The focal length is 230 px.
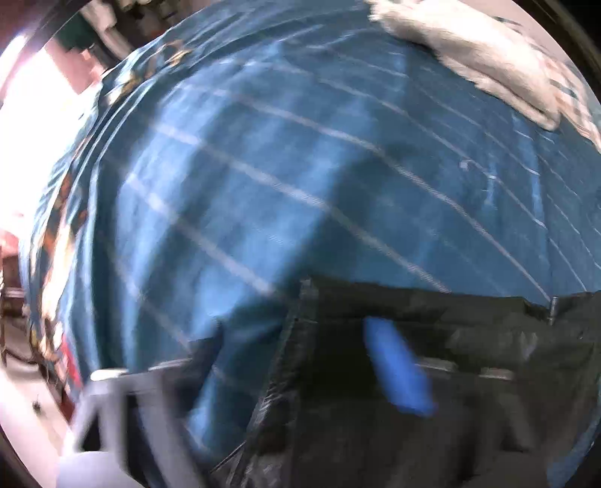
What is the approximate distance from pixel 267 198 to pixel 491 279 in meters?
0.203

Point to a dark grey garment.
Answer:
(413, 431)

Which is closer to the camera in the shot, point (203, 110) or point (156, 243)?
point (156, 243)

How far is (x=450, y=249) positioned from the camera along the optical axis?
156 mm

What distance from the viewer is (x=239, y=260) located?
0.554 ft

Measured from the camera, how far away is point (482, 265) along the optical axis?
0.491 feet

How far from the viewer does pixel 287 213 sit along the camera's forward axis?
0.570 feet

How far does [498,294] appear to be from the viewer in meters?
0.142

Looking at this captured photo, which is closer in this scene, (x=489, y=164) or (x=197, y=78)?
(x=489, y=164)

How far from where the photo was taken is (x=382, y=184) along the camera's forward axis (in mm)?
173

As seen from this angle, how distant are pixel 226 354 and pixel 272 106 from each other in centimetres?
23.4

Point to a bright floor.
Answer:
(22, 393)

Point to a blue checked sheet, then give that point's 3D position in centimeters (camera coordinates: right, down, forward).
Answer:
(262, 169), at (-3.3, -7.1, 18.5)

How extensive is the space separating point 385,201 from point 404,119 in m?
0.103

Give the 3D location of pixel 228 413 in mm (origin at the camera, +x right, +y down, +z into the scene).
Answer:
(-56, 123, 139)

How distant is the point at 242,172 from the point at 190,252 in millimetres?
81

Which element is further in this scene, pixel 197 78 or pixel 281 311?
pixel 197 78

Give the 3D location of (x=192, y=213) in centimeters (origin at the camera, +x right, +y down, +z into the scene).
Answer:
(-9.4, -3.5, 18.1)

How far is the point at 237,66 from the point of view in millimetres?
229

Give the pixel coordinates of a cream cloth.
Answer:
(468, 48)

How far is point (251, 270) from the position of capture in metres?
0.166
